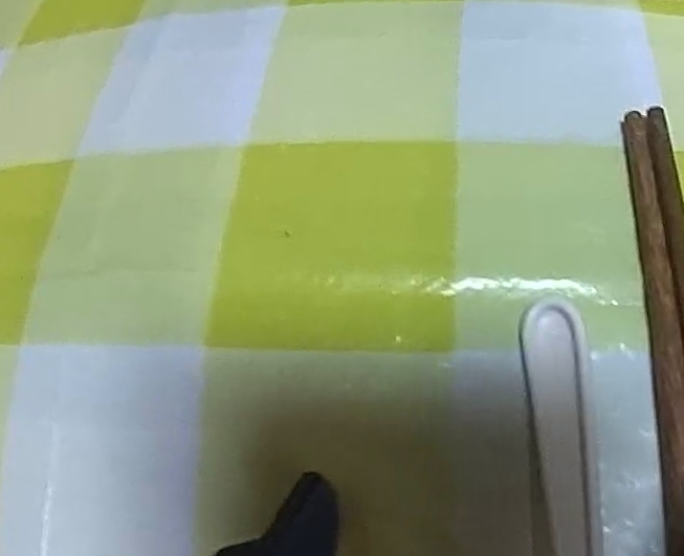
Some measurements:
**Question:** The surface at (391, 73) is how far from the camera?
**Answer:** 176 mm

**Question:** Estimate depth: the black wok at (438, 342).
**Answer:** No black wok in view, so I can't say.

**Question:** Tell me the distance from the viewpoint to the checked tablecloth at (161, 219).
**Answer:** 166 mm

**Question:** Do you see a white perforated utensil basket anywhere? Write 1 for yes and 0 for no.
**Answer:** 0

